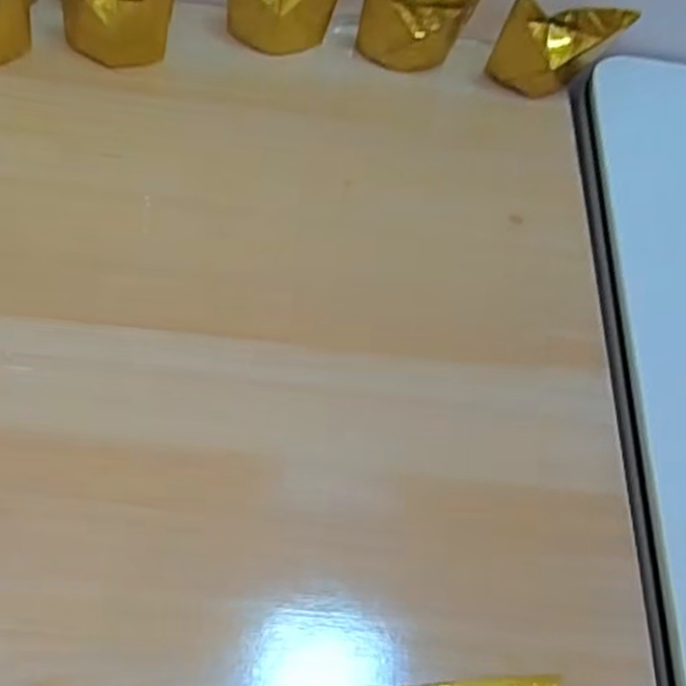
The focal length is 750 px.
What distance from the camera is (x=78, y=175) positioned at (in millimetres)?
358

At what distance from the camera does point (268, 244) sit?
0.381 m

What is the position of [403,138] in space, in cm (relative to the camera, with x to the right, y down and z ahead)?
(2.4, -9.8, 39.8)

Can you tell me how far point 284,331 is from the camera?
0.378 m

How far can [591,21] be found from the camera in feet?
1.361

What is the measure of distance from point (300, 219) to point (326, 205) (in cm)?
1.4

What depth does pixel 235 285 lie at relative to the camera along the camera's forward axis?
37.8 centimetres

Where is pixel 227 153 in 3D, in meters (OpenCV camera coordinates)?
(-0.062, -0.091, 0.381)

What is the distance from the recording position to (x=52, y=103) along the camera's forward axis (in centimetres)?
36.5

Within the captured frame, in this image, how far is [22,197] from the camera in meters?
0.346

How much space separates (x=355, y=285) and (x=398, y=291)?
2.1cm

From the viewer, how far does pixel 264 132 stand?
387 mm

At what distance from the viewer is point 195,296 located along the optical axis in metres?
0.372

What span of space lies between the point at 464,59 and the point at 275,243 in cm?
14.7

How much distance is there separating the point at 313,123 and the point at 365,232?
0.200ft

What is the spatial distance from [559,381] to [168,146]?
21.4 cm

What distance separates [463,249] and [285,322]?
91 mm

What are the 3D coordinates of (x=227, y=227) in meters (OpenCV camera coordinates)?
(-0.062, -0.056, 0.378)
